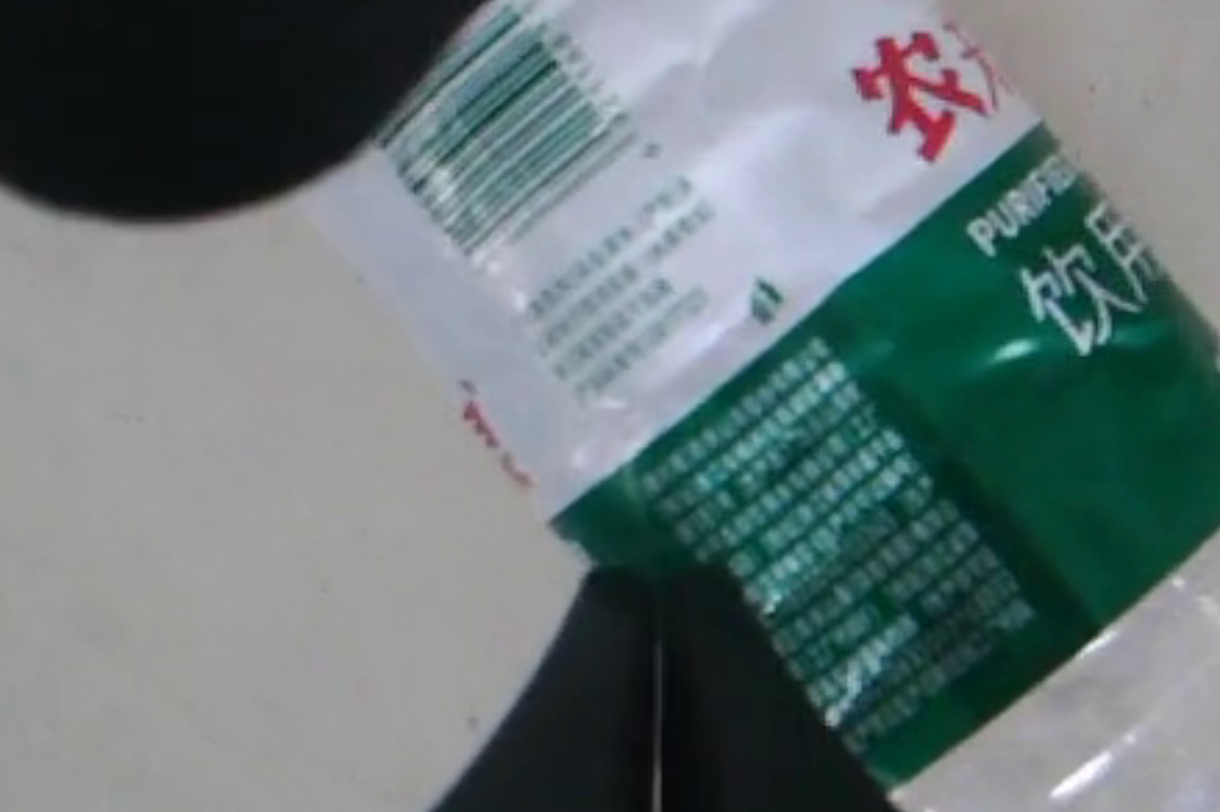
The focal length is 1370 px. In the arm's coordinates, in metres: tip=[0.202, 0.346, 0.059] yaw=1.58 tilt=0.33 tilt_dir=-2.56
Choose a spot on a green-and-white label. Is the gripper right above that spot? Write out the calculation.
Green-and-white label: pixel (823, 335)
Where the gripper would land: (756, 508)
Offset right in the picture ~ 0.012 m
Offset up in the picture ~ 0.029 m
Picture right, in the arm's axes = (cos(yaw), sin(yaw)) = (cos(1.58), sin(1.58)) = (-0.009, 1.000)
Picture up, in the arm's axes = (-sin(yaw), cos(yaw)) = (-1.000, -0.009)
Move = offset right * picture right + offset up * picture up = 0.012 * (-0.009, 1.000) + 0.029 * (-1.000, -0.009) = (-0.029, 0.012) m
New position = tip + move = (0.202, 0.346) + (-0.029, 0.012) = (0.173, 0.358) m
Distance to move = sqrt((-0.029)**2 + 0.012**2) = 0.031 m
Lined up (within 0.02 m)? 0.031 >= 0.02, so no
